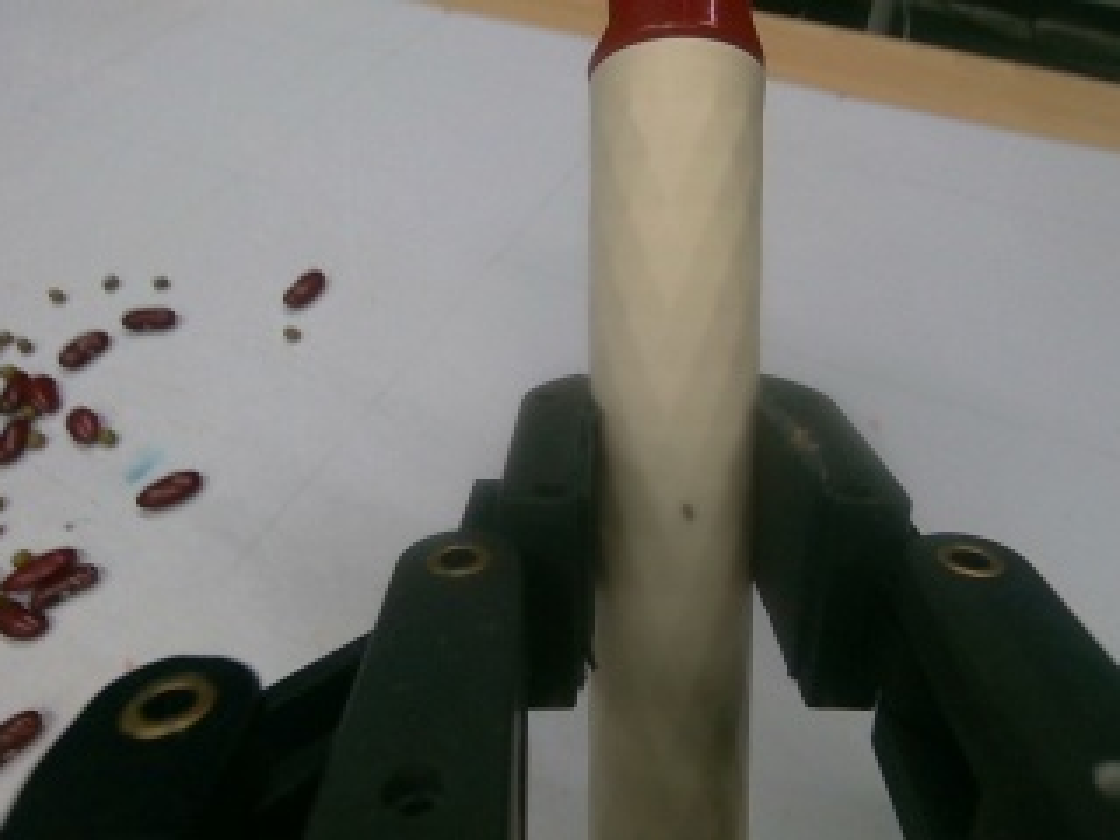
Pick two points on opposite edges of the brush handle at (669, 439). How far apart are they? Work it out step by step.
Actual size ≈ 1.8 cm
Edge pixels: (603, 439), (750, 439)
Size in pixels = 750 − 603 = 147 px
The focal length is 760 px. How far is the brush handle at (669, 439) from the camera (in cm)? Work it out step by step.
Depth = focal length × actual size ÷ size in pixels = 760 × 1.8 ÷ 147 = 9.3 cm
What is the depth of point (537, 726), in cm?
16.9
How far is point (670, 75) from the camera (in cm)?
9.1
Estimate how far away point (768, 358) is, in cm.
23.2
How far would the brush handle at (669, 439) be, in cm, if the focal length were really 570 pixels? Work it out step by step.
Depth = focal length × actual size ÷ size in pixels = 570 × 1.8 ÷ 147 = 7.0 cm
